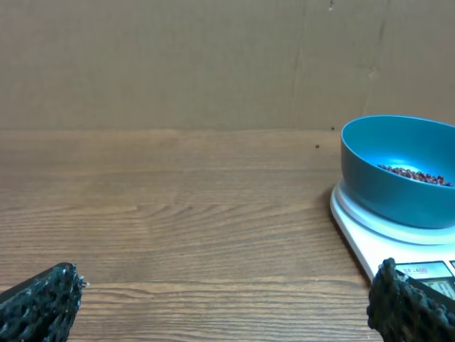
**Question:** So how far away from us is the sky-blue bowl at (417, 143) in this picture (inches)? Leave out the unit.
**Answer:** 15.6

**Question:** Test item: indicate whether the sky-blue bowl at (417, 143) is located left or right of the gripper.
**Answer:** right

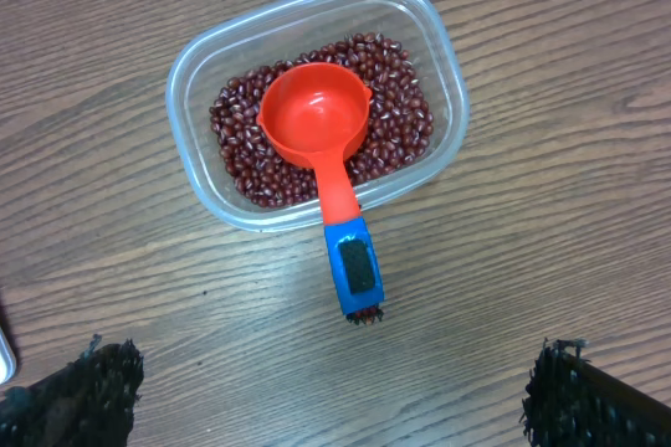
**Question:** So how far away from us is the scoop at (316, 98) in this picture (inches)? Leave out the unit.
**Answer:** 10.1

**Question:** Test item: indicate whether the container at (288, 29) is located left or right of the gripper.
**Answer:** left

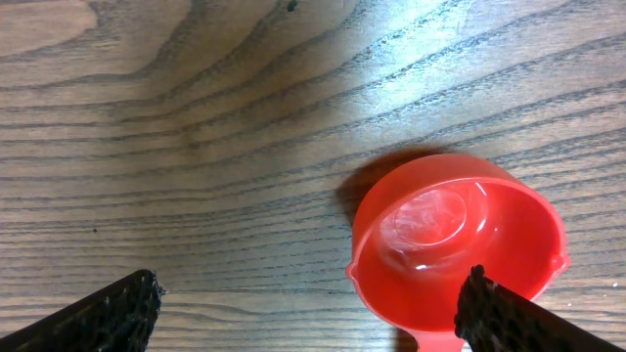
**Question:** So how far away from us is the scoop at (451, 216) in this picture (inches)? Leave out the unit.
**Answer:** 4.8

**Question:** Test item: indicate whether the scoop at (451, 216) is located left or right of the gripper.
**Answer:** right

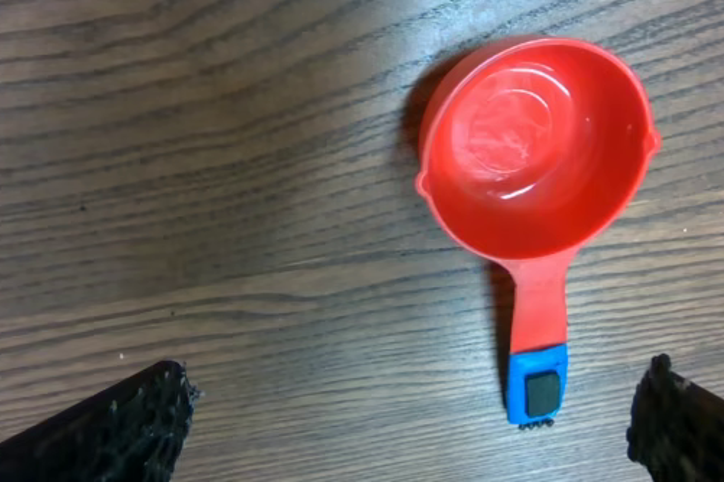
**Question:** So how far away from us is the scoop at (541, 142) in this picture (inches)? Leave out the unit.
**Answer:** 6.0

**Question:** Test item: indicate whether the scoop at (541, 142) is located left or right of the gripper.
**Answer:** right

